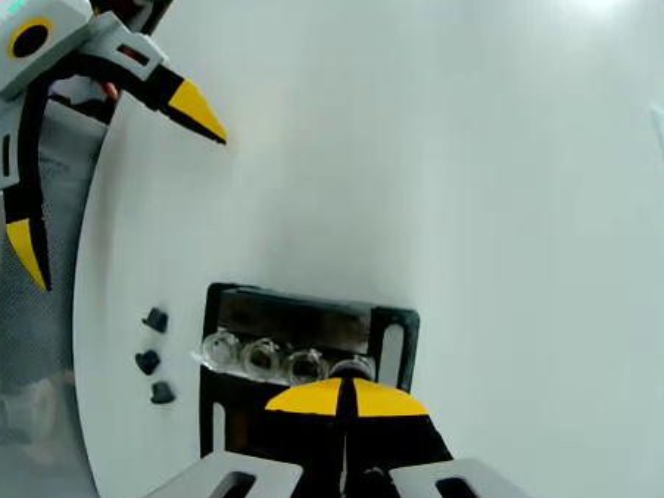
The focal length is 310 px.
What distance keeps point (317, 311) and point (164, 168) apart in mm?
177

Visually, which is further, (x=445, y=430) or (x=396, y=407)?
(x=445, y=430)

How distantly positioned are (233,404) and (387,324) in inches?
4.60

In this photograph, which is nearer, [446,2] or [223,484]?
[223,484]

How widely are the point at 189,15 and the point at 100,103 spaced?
1312 mm

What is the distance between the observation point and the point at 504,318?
17.9 centimetres

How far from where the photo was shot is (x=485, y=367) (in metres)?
0.176

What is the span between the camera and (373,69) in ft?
0.704

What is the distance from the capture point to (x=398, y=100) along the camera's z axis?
208 millimetres

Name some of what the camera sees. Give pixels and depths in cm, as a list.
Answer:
- vials [267,361]: 14.4 cm

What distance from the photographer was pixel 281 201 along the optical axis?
0.207 m

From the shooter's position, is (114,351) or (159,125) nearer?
(114,351)

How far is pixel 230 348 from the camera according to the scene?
5.78 inches

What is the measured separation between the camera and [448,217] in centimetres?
19.2

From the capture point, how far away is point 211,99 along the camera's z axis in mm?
229

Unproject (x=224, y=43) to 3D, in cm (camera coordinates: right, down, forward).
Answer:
(-10.4, -19.4, 23.9)

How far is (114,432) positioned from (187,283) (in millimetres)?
176

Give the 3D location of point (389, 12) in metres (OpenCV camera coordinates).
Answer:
(0.052, -0.215, 0.223)
